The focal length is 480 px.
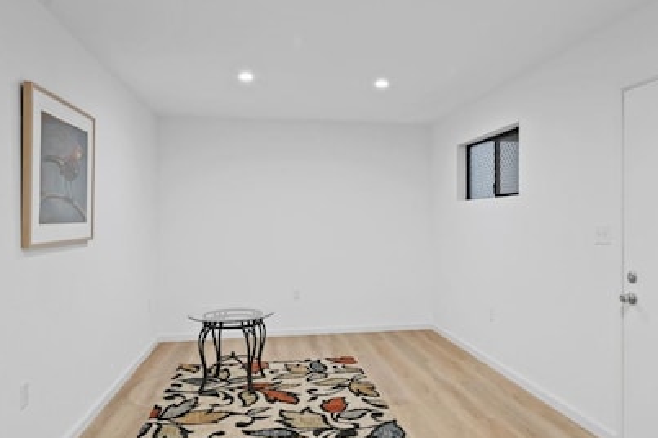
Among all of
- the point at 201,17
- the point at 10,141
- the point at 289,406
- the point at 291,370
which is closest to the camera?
the point at 10,141

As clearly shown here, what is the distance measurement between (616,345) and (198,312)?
13.7 ft

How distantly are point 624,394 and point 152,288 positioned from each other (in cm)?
432

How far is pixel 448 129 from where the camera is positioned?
5278 mm

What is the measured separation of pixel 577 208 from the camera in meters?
3.07

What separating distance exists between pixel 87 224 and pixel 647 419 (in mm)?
3469

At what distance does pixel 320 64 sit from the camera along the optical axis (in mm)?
3567

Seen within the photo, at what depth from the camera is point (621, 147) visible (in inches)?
106

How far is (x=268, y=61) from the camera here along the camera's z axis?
11.5 ft

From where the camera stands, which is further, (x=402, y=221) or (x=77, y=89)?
(x=402, y=221)

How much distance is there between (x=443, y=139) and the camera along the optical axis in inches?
213

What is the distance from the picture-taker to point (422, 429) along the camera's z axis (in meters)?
2.94

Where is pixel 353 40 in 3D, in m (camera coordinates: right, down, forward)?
(0.16, -1.13, 3.09)

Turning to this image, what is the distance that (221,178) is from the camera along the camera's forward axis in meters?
5.44

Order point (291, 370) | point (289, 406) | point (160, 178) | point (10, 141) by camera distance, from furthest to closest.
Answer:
point (160, 178) > point (291, 370) > point (289, 406) > point (10, 141)

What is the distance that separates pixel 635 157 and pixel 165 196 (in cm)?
444

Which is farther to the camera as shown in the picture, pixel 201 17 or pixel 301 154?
pixel 301 154

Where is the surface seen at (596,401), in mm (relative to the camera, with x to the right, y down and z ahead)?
(1645, 1119, 2813)

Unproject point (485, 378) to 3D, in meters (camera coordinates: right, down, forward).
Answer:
(1.32, 1.34, 3.89)

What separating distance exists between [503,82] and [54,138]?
11.0ft

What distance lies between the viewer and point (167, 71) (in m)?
3.74

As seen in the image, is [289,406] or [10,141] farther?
[289,406]

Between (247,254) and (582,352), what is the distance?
3.61 meters
